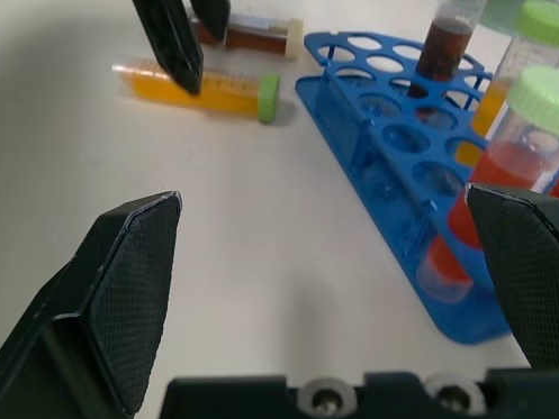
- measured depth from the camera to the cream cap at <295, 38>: 0.381m
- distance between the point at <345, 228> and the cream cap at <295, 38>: 0.208m
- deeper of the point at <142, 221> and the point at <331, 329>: The point at <331, 329>
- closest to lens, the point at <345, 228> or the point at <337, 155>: The point at <345, 228>
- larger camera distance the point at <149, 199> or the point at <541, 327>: The point at <149, 199>
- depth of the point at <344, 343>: 0.196m
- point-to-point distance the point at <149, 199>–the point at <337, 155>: 0.208m
